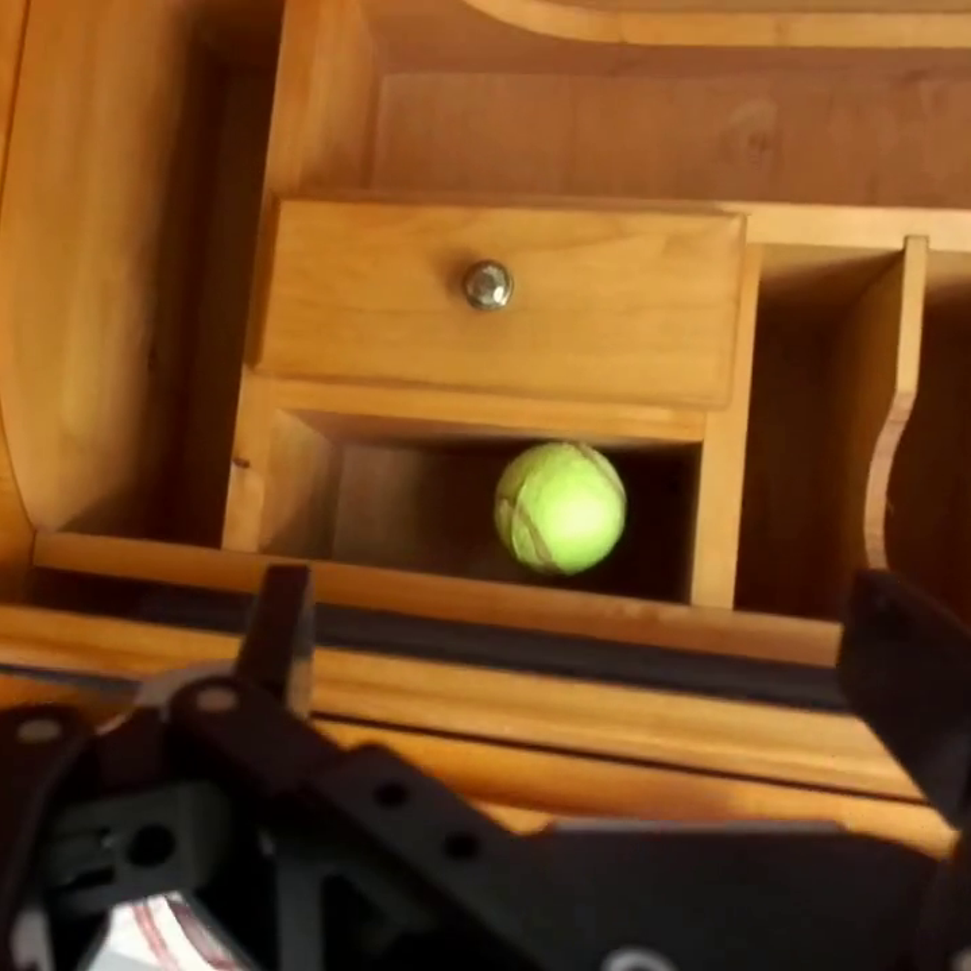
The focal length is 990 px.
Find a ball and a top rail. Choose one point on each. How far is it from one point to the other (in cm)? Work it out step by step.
Ball: pixel (561, 507), depth ≈ 45.5 cm
Top rail: pixel (490, 603), depth ≈ 44.2 cm
Gap across the image ≈ 5.5 cm
Depth gap = 45.5 - 44.2 = 1.3 cm
Distance = √(gap across the image² + depth gap²) = √(5.5² + 1.3²) = 5.7 cm
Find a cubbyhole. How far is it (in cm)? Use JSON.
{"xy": [395, 507], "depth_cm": 58.3}
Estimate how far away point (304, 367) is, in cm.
45.4
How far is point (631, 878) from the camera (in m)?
0.087
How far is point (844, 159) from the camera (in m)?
0.552
